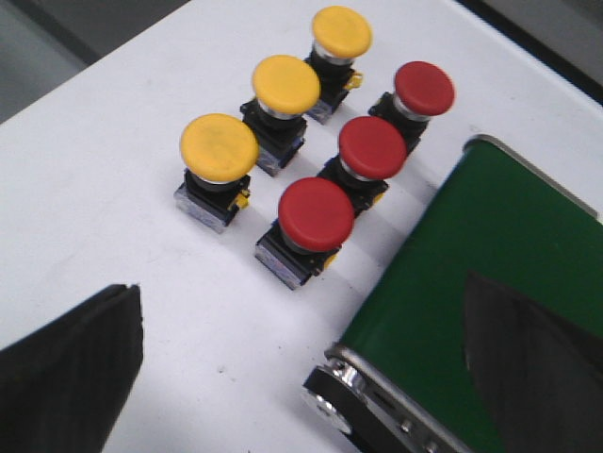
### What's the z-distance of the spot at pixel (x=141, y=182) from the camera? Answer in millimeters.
289 mm

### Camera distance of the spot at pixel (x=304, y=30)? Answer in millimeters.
373 mm

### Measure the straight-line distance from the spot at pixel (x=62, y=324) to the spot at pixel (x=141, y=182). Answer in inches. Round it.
8 in

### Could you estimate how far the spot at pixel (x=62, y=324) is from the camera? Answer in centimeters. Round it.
8 cm

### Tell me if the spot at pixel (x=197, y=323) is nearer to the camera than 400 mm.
yes

